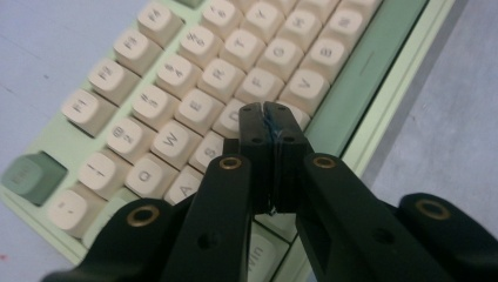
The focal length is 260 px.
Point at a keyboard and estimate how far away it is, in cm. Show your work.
Position in the image: (176, 75)
Edge pixels: (11, 164), (436, 32)
Size in pixels = √((436 - 11)² + (164 - 32)²) = 445 px
True size ≈ 20.4 cm
Distance from the camera = focal length · true size / size in pixels = 260 · 20.4 / 445 = 11.9 cm
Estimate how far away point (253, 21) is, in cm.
12.5
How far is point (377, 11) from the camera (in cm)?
12.5
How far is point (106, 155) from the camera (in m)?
0.111
